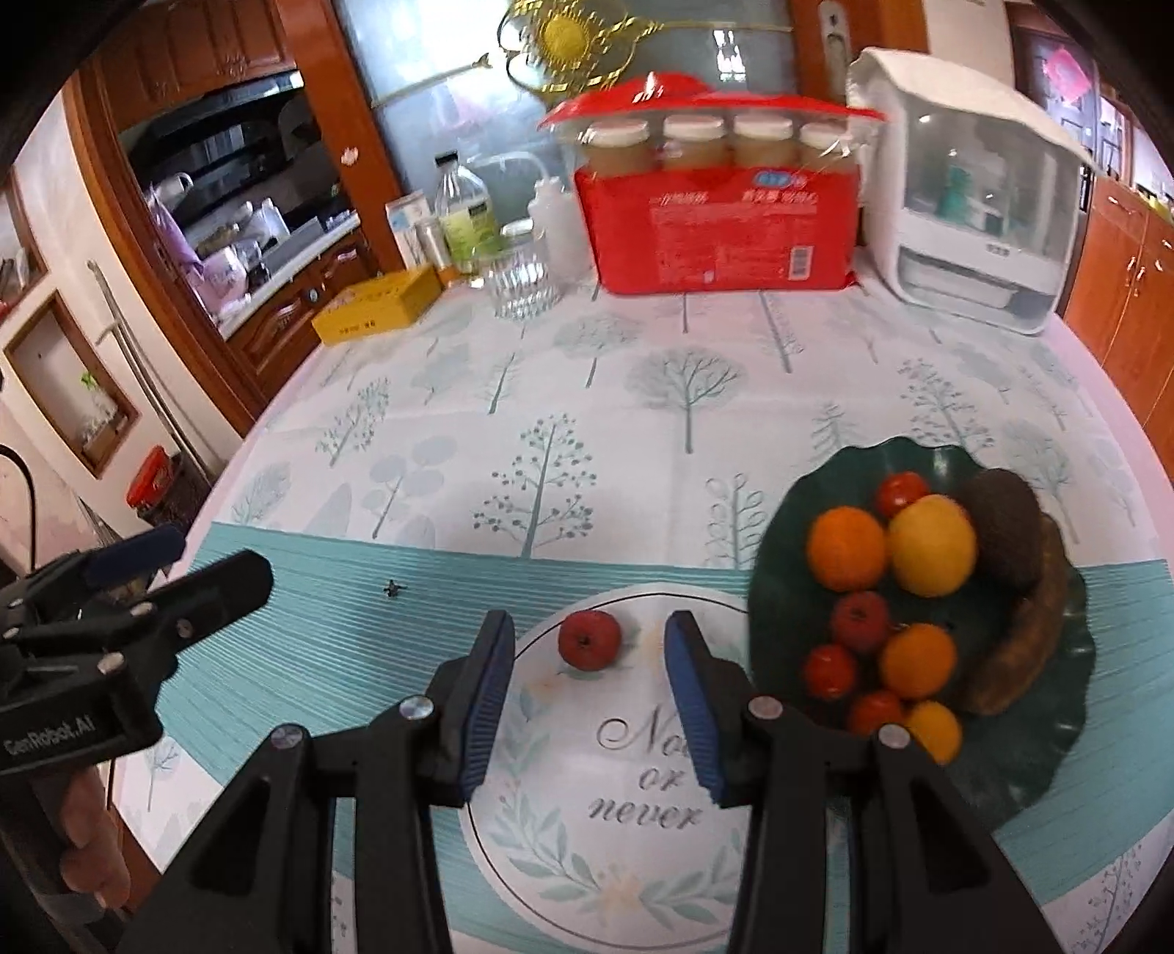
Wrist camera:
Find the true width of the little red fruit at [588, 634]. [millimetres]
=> 31
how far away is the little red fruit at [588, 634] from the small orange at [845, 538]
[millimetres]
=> 137
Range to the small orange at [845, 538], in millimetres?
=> 198
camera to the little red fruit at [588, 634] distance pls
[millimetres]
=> 212
